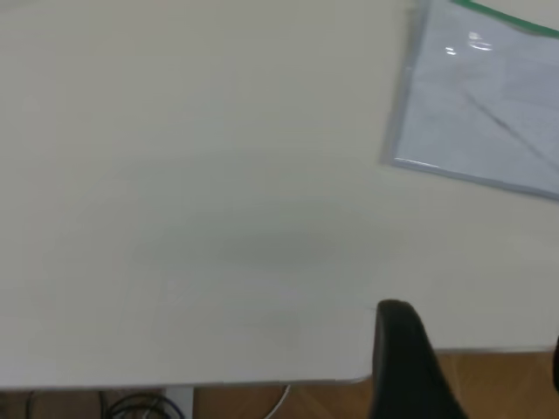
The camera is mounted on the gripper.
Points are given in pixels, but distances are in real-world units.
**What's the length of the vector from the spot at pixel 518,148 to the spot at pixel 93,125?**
Close to 43.8 centimeters.

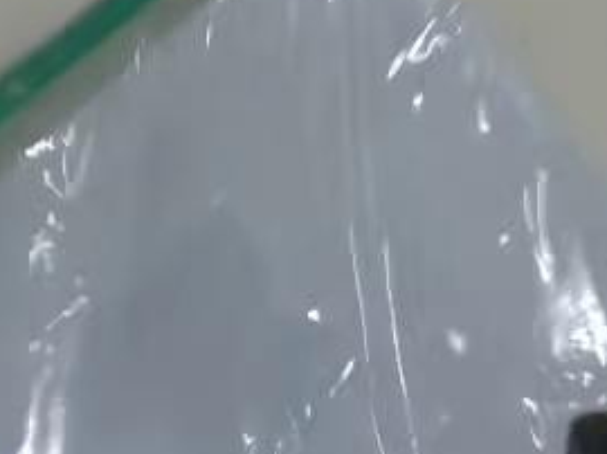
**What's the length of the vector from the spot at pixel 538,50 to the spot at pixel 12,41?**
Close to 16.9 centimeters.

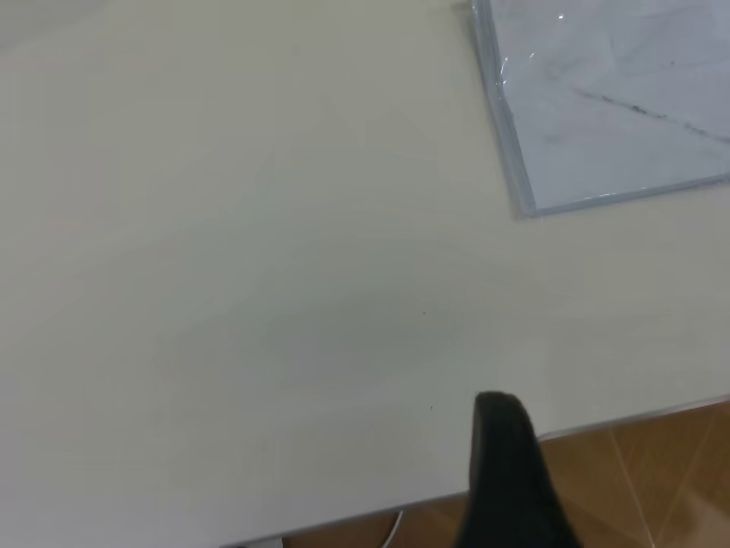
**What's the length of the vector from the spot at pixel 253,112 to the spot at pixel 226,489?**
Close to 30.4 centimeters.

